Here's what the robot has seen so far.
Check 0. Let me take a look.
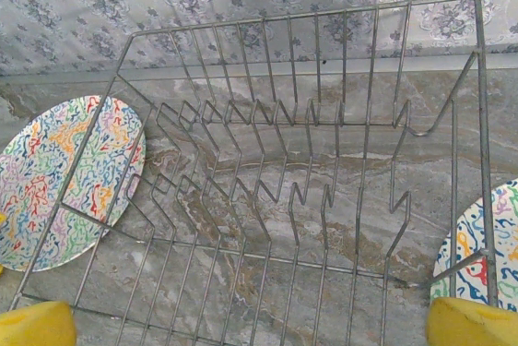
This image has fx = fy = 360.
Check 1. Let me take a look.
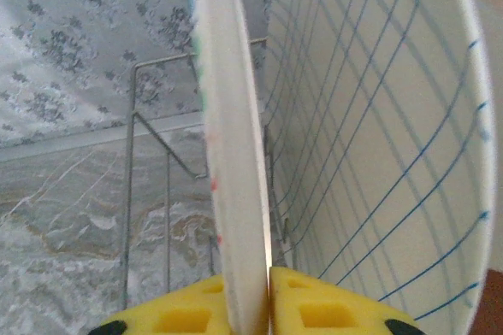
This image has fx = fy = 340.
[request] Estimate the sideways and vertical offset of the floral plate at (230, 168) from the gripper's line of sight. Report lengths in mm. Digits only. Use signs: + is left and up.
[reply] [+5, +46]
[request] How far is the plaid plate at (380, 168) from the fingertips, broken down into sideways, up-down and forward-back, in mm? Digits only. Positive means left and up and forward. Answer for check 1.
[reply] [-52, +10, +53]
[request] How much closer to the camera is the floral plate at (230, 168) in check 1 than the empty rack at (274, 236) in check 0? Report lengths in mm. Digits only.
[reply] 303
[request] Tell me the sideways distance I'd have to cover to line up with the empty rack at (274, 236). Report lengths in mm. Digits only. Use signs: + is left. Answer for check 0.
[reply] -27
